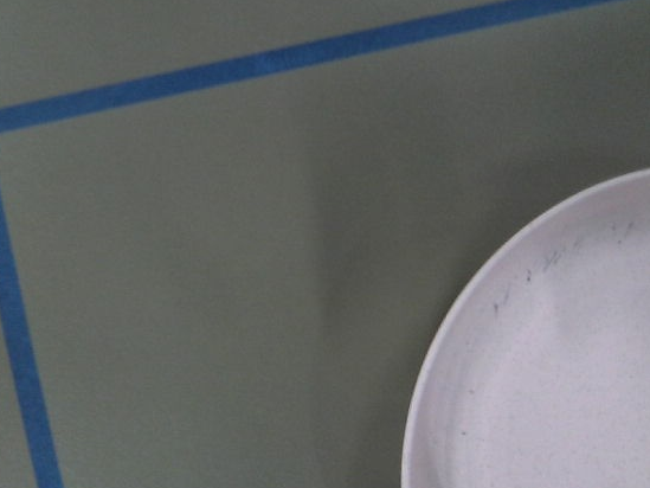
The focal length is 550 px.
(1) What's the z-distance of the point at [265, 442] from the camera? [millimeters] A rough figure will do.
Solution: 223
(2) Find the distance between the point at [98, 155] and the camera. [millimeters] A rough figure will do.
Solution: 221
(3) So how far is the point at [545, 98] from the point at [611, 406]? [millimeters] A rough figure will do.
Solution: 129
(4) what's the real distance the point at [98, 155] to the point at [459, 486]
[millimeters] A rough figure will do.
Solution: 196
